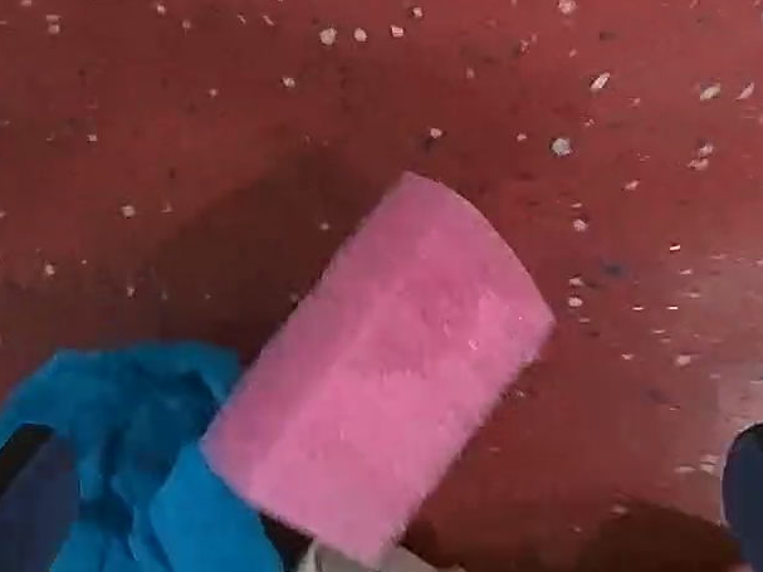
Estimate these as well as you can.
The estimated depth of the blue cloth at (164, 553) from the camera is 151mm.
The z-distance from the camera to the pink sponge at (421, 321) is 151mm.
